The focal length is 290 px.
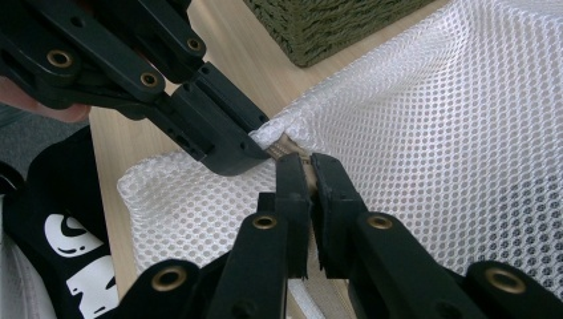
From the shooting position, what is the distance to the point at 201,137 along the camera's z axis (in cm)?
10.2

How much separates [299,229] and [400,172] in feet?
0.384

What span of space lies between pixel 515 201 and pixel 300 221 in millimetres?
138

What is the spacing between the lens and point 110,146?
227mm

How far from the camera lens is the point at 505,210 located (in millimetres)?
147

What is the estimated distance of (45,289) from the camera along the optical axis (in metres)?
0.218

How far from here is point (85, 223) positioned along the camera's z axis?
22.3 centimetres

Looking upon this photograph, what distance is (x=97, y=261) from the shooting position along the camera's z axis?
0.667ft

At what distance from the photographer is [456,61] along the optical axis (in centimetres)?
17.7

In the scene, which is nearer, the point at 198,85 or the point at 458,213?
the point at 198,85

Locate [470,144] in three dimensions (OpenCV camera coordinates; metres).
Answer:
(0.111, -0.009, 0.167)

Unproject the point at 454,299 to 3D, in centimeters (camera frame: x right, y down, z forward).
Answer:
(2.8, 2.3, 4.7)

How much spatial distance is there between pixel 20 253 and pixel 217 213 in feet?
0.682

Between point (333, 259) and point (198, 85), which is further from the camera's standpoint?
point (198, 85)

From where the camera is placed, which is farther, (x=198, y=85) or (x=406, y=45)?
(x=406, y=45)

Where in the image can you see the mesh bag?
(430, 120)

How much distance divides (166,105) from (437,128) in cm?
15.4

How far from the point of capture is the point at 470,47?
0.173 meters
